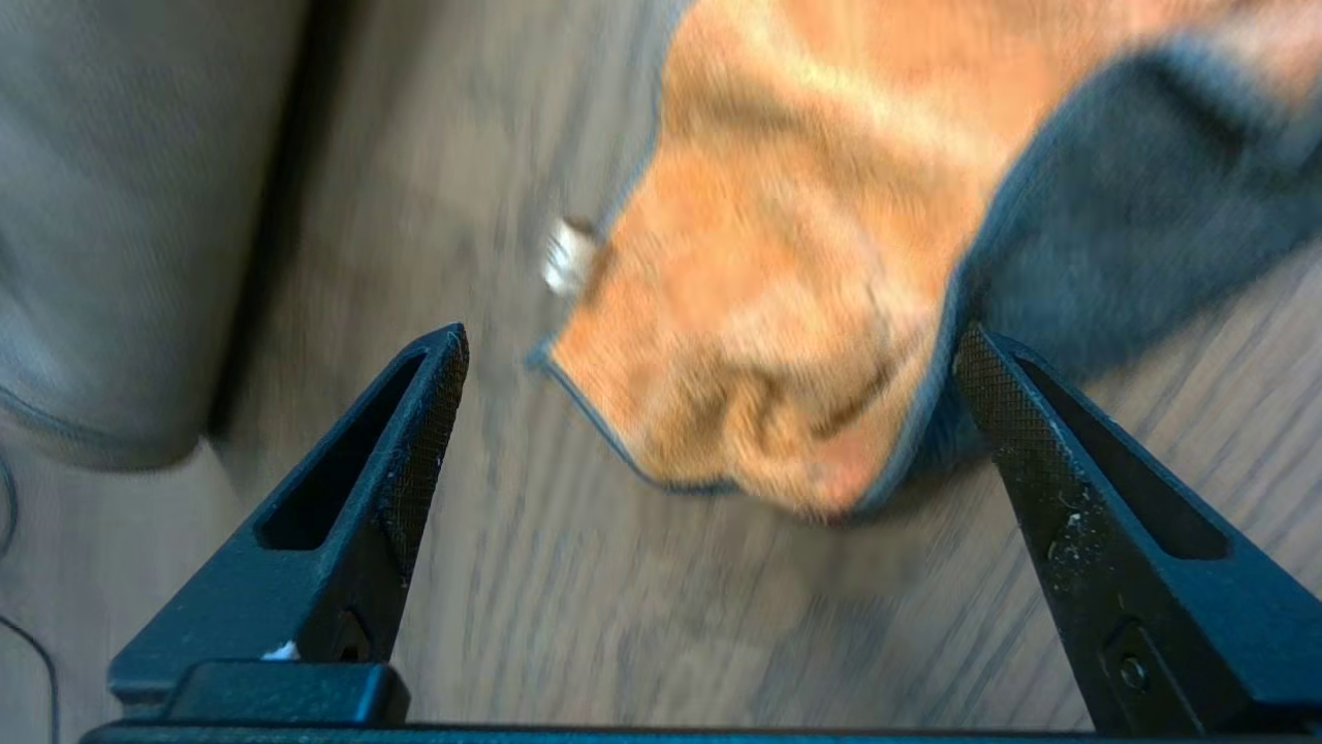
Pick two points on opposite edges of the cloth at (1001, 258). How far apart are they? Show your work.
Physical size: about 18.6 cm
Endpoints: (596, 258), (1273, 258)
Size in the image = 1273 - 596 = 677 px
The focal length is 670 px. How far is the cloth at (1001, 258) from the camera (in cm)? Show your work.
Depth = focal length * physical size / size in the image = 670 * 18.6 / 677 = 18.4 cm
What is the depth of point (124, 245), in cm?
32.0
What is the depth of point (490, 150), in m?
0.287
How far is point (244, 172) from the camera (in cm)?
33.4
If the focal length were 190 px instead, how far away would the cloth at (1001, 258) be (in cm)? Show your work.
Depth = focal length * physical size / size in the image = 190 * 18.6 / 677 = 5.2 cm
